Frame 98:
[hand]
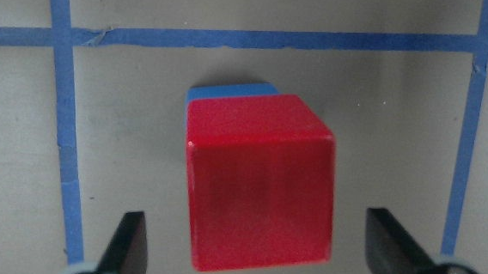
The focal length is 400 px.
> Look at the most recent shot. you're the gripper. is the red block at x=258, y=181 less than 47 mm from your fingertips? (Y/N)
Y.
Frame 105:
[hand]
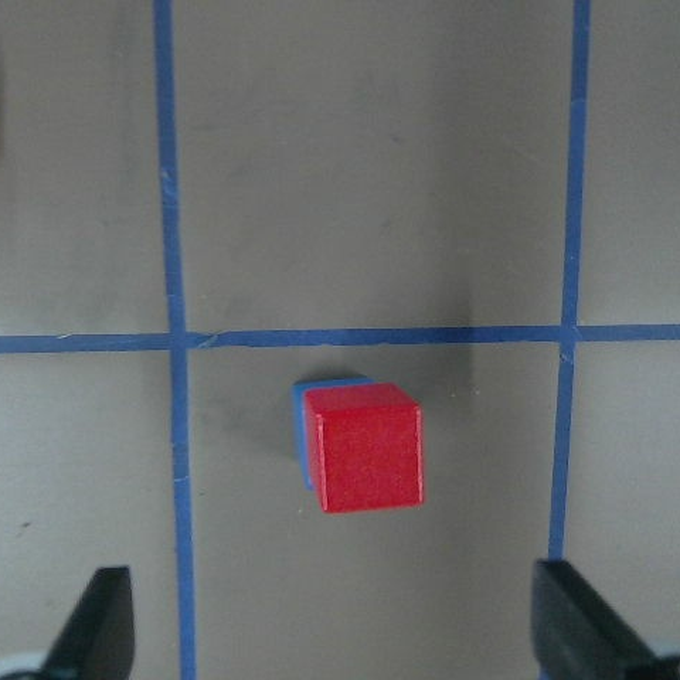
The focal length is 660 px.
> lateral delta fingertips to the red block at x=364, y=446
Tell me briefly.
27 mm right, more or less.
